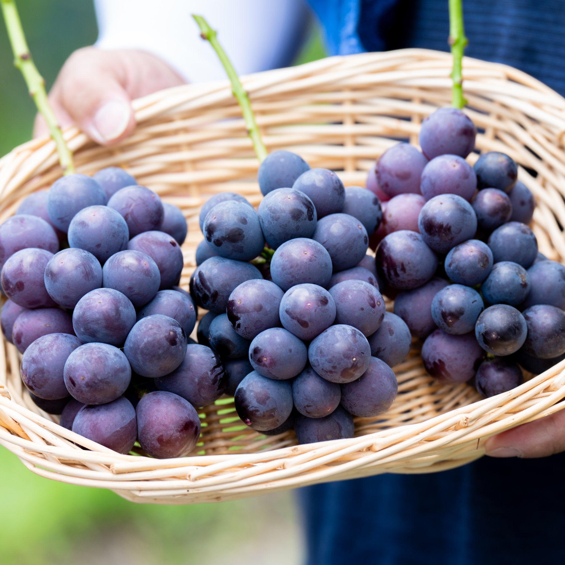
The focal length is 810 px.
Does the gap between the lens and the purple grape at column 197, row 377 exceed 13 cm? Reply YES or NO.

YES.

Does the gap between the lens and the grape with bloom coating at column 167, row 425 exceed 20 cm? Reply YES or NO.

YES.

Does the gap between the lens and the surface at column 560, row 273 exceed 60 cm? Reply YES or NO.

NO.

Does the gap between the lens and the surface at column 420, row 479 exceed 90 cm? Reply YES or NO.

NO.

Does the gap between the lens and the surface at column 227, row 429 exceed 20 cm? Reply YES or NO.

YES.

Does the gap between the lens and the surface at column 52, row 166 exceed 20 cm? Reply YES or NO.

YES.

